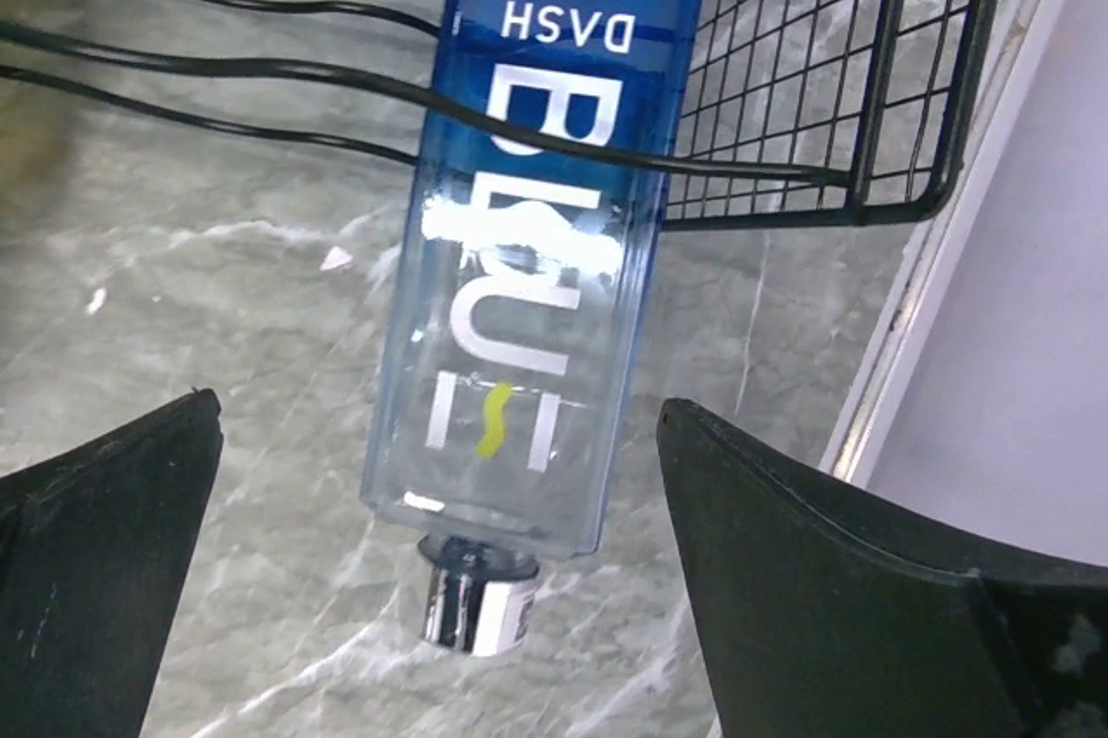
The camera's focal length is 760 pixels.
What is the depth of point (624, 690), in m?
0.281
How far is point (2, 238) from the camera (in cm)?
22.7
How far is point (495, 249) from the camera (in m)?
0.177
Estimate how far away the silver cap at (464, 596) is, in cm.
20.3
